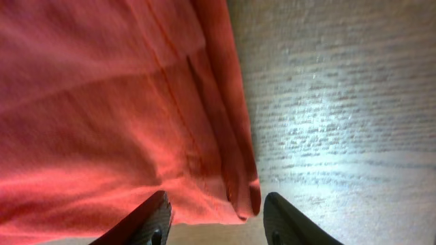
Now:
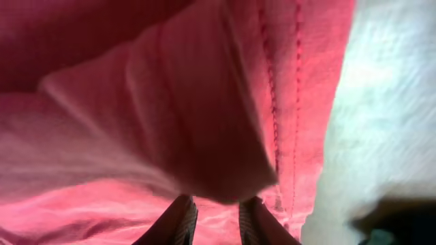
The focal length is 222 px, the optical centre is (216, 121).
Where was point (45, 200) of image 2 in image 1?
out of view
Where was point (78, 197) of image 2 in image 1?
out of view
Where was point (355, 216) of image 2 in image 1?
out of view
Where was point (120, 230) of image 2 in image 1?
out of view
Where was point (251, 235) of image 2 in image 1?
on the gripper
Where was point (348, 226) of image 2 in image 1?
out of view
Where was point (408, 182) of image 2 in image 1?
out of view
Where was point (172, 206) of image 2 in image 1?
on the gripper
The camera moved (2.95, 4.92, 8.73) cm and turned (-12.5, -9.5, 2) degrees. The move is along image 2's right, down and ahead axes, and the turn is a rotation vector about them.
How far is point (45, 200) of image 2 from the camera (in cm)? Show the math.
Same point in image 1: out of view, so can't triangulate
Depth ≈ 10.8 cm
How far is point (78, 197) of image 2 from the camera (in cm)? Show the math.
Same point in image 1: out of view, so can't triangulate
Depth ≈ 10.8 cm
